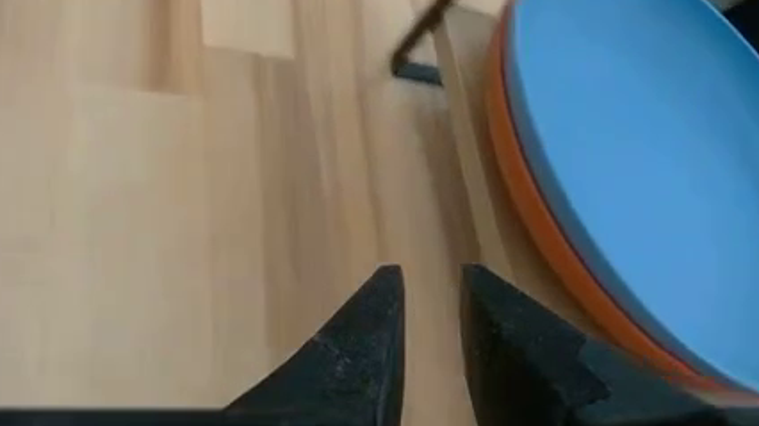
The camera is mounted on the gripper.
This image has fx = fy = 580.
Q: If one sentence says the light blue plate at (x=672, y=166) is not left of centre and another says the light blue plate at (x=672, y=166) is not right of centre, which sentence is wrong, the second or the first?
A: the second
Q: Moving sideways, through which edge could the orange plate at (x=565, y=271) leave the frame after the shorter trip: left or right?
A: right
